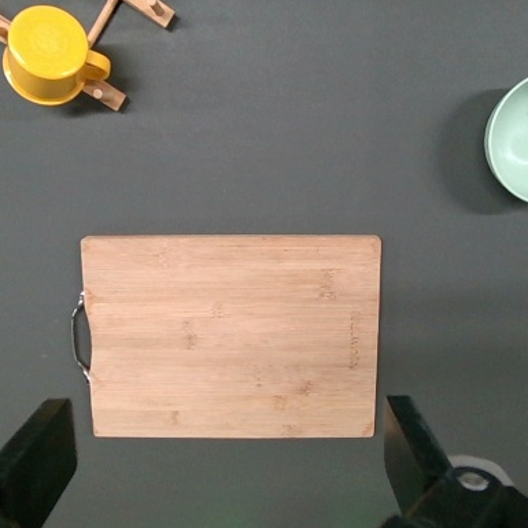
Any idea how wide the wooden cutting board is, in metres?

0.327 m

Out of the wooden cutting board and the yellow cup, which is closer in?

The yellow cup

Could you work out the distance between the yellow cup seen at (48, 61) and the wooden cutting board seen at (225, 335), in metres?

0.336 m

